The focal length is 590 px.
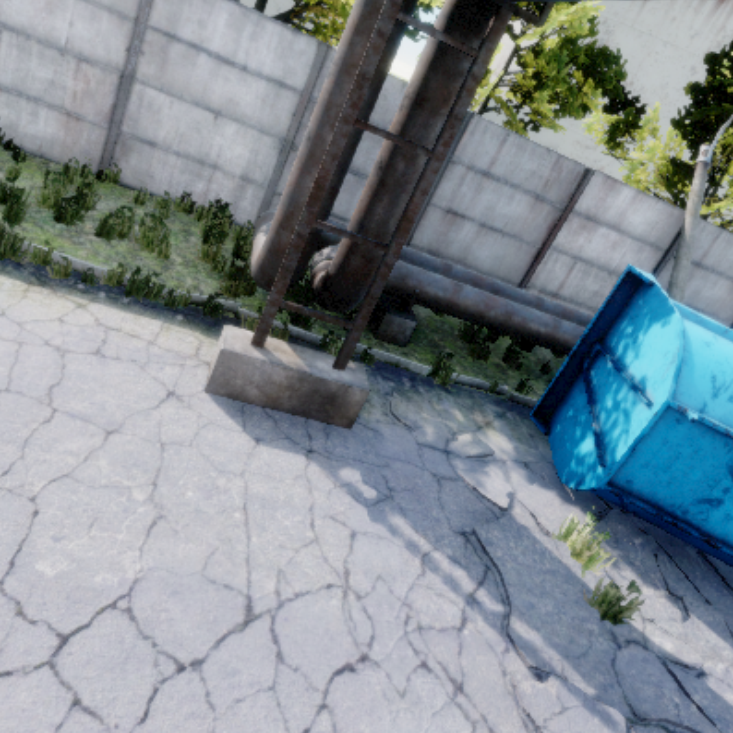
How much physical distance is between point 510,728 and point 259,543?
7.87 ft

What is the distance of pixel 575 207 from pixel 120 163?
9023mm

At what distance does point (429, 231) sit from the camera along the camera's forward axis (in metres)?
11.9

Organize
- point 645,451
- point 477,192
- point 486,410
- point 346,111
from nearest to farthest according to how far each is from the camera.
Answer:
point 346,111 < point 645,451 < point 486,410 < point 477,192

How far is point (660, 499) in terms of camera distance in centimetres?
713

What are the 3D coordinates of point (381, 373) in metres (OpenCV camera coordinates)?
(0.22, 0.06, 8.72)

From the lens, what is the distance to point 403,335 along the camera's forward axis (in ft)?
31.7

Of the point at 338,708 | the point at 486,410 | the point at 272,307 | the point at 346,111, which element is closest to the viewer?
the point at 338,708

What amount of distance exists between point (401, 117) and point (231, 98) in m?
5.27

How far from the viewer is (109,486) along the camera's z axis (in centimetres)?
509

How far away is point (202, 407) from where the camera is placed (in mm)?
6421

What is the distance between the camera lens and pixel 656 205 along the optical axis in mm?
12335

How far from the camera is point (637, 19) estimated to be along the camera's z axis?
70.4m

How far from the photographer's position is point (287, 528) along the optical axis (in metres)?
5.50

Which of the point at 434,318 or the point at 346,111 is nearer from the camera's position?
the point at 346,111

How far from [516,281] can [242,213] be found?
6014 mm

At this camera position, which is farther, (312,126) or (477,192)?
(477,192)

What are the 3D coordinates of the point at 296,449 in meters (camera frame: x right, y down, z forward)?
(-0.75, 0.85, 6.48)

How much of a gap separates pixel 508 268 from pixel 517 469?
5882 mm

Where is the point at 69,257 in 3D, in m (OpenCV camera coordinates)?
(-3.81, -1.43, 7.56)

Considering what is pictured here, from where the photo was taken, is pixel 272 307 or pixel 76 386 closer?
pixel 76 386

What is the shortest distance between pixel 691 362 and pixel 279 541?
15.9 ft

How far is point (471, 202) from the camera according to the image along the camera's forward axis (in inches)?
458
